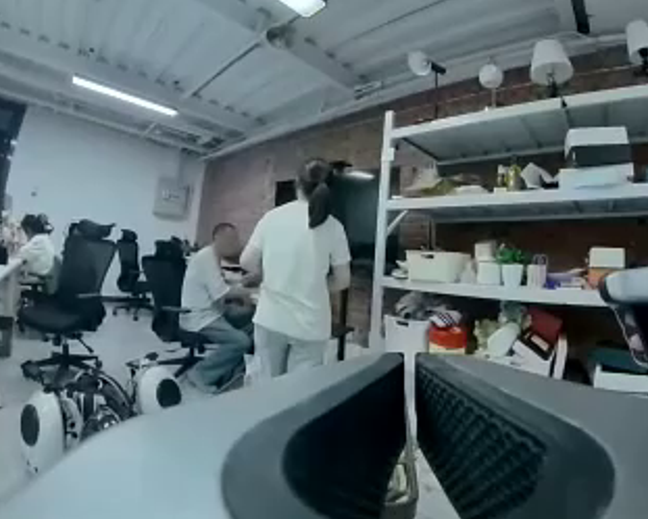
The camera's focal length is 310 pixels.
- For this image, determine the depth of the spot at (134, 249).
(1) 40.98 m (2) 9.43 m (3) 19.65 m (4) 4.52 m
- 4
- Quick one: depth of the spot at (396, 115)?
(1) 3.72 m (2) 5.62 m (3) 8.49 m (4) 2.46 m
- 4
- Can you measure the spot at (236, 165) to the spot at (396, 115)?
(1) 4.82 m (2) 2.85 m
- 2
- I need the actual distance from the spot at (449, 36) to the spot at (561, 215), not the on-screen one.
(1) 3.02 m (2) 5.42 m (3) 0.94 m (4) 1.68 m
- 4
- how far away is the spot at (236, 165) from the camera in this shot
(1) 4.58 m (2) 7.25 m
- 1
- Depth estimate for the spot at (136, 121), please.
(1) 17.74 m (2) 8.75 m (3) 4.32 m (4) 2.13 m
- 3
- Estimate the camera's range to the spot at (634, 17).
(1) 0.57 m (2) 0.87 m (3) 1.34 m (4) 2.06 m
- 2
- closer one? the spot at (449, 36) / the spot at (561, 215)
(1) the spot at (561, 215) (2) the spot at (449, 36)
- 1
